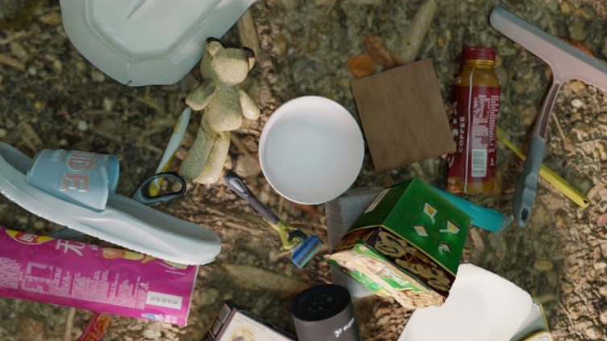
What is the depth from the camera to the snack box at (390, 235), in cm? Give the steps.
Edge pixels: (352, 224), (449, 292)
Actual span parallel to the image plane: about 12.5 cm
Apparent span = sqrt((449 - 352)^2 + (292 - 224)^2) = 118 px
Focal length: about 740 px
Distance = focal length * actual span / apparent span = 740 * 12.5 / 118 = 78.4 cm
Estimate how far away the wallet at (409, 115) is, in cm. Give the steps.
Edge pixels: (389, 69), (416, 162)
Actual span parallel to the image plane: about 11.4 cm
Apparent span = sqrt((416 - 389)^2 + (162 - 69)^2) = 97 px
Distance = focal length * actual span / apparent span = 740 * 11.4 / 97 = 87.0 cm
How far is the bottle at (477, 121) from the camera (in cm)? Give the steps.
Edge pixels: (478, 47), (470, 194)
Actual span parallel to the image plane: about 18.0 cm
Apparent span = sqrt((478 - 470)^2 + (194 - 47)^2) = 147 px
Distance = focal length * actual span / apparent span = 740 * 18.0 / 147 = 90.6 cm
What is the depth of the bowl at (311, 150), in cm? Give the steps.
Edge pixels: (311, 96), (311, 205)
Actual span parallel to the image plane: about 12.3 cm
Apparent span = 205 - 96 = 109 px
Distance = focal length * actual span / apparent span = 740 * 12.3 / 109 = 83.5 cm
